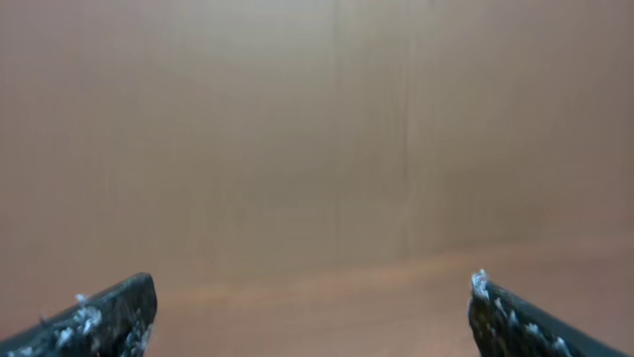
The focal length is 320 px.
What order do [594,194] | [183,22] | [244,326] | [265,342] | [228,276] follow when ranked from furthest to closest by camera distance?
[594,194] > [228,276] > [183,22] > [244,326] > [265,342]

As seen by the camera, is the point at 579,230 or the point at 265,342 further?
the point at 579,230

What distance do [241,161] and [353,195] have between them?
0.745 feet

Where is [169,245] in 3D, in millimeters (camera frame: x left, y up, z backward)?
(275, -123, -595)

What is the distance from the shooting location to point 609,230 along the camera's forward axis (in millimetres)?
763

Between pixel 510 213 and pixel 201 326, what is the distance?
664mm

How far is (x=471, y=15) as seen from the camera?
625 millimetres

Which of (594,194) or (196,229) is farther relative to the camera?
(594,194)

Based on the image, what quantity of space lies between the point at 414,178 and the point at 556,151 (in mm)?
340

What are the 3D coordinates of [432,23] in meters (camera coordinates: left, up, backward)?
(-0.220, 0.299, -0.615)

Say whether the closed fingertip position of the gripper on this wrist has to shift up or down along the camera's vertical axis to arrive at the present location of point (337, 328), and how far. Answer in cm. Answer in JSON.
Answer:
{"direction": "down", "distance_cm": 18.8}

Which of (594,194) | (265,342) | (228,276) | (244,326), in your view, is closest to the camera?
(265,342)

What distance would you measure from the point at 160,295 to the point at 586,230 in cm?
94.8

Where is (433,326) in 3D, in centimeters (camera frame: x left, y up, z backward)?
(-16.7, -21.4, -46.4)

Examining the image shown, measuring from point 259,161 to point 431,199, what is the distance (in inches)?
14.28

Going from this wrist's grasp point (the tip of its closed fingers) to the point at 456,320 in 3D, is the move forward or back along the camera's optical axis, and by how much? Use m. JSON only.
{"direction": "forward", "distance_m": 0.381}

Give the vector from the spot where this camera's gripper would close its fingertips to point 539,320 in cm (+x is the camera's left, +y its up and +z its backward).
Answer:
(-4.8, 0.4, 2.8)

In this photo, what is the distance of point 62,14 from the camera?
1.691ft

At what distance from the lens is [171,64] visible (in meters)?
0.55

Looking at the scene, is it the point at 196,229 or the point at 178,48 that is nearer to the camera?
the point at 178,48

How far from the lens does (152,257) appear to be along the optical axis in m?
0.59

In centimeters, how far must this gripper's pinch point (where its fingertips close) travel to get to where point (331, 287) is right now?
52.8

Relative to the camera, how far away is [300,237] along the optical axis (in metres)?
0.64

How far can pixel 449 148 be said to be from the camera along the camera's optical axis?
663 millimetres

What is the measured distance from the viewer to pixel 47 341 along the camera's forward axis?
0.06 m

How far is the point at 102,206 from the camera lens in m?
0.57

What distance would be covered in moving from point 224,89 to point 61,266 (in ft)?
1.40
